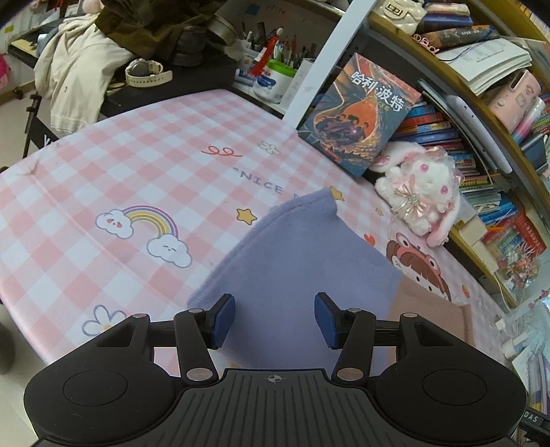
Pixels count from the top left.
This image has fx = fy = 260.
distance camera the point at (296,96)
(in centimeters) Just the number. 50.8
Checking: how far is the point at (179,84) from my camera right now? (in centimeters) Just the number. 40.1
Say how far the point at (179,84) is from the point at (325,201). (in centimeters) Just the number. 36.7
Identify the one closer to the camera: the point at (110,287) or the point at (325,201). point at (110,287)
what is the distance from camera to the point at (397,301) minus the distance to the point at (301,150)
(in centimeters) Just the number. -20.2
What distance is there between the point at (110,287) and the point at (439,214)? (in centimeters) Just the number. 56.5
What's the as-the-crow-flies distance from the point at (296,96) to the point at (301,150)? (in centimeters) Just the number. 14.2
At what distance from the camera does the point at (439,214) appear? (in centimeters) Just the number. 46.1
